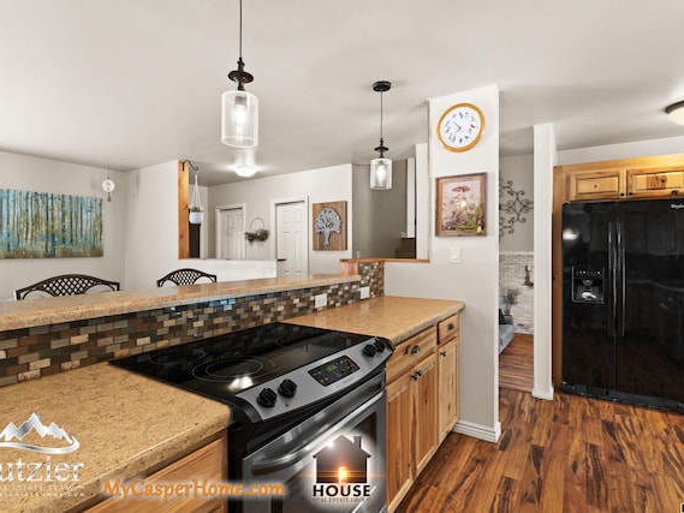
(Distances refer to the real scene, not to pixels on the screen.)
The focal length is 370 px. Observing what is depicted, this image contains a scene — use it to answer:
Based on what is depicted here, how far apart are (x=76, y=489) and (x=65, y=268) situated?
5400mm

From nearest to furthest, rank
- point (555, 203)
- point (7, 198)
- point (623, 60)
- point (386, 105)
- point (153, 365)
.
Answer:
1. point (153, 365)
2. point (623, 60)
3. point (386, 105)
4. point (555, 203)
5. point (7, 198)

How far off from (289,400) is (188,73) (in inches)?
89.4

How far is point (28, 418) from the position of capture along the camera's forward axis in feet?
2.74

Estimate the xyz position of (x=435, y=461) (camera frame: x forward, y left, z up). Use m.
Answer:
(2.22, -0.56, -1.22)

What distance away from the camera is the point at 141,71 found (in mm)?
2375

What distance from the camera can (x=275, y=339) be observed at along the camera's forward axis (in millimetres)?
1523

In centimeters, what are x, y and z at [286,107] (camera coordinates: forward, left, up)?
(299, 44, 119)

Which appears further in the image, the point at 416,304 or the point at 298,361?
the point at 416,304

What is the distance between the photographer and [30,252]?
15.1ft

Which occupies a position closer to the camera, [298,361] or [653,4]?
[298,361]

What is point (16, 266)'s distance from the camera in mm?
4534

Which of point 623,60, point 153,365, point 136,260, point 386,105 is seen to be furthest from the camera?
point 136,260

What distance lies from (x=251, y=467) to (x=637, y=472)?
2342 mm

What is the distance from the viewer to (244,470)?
90cm

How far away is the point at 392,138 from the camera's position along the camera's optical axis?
3825 millimetres

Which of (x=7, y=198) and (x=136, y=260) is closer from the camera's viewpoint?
(x=7, y=198)

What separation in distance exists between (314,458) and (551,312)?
2.88 m

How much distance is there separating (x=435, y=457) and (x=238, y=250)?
16.6 ft

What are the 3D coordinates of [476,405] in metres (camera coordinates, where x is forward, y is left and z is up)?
(2.53, -0.91, -1.01)

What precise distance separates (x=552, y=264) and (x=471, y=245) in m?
1.31

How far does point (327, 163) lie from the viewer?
512 centimetres

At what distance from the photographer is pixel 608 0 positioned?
5.46 feet
